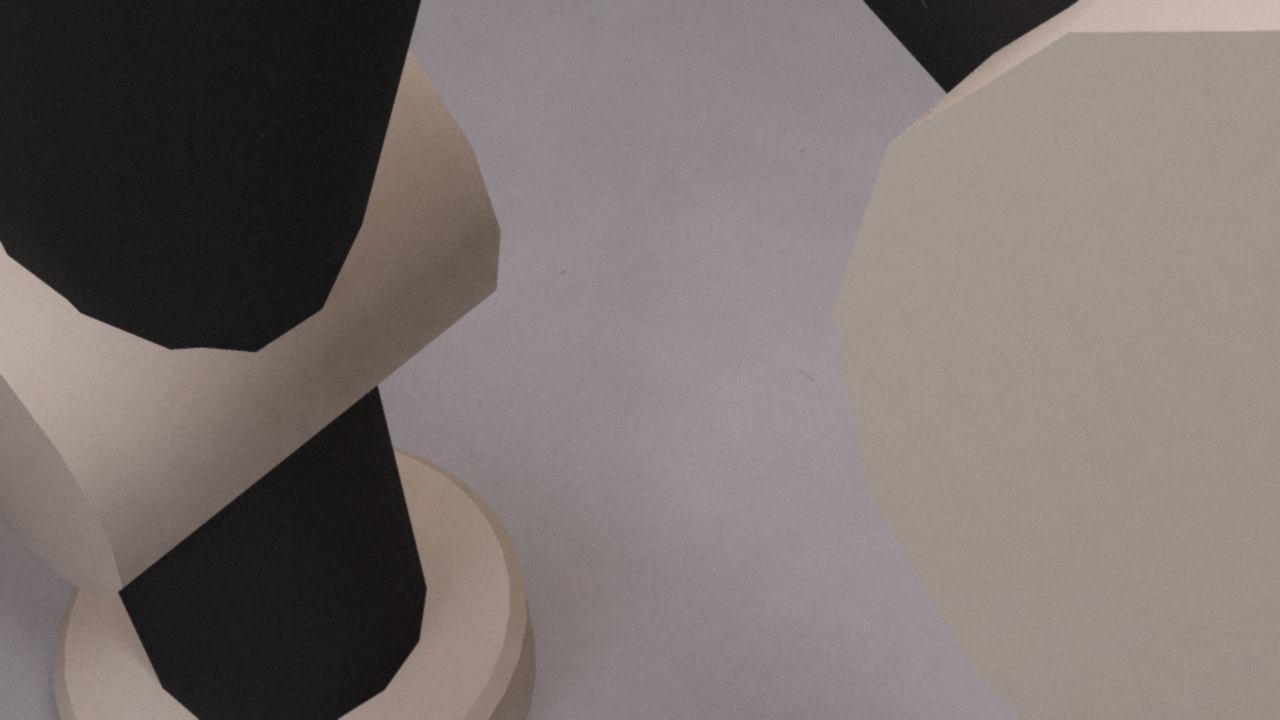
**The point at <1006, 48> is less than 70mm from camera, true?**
Nope

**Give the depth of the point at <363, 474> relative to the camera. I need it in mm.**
417

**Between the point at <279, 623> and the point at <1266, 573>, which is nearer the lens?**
point at <1266, 573>

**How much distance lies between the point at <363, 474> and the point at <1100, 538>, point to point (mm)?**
289

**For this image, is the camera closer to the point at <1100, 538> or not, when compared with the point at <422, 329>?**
Yep

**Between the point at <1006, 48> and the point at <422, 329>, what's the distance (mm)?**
262

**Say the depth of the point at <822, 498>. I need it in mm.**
542

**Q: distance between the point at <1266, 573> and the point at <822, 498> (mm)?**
410

